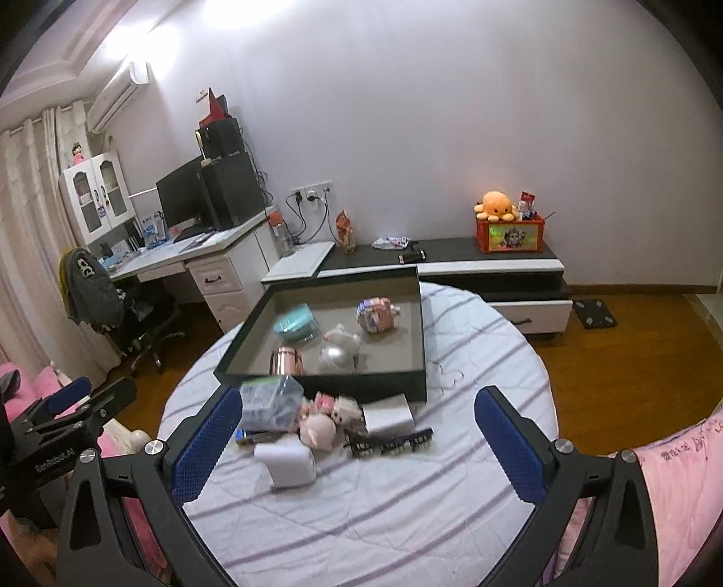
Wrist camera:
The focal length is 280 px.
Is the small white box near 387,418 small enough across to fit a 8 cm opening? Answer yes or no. Yes
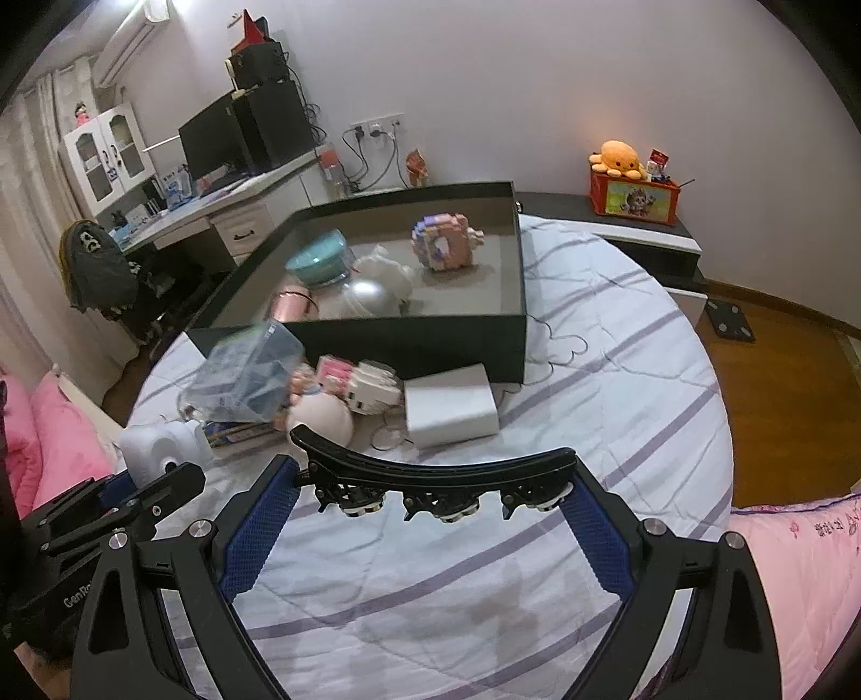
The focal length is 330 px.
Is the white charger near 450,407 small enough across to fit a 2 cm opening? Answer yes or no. No
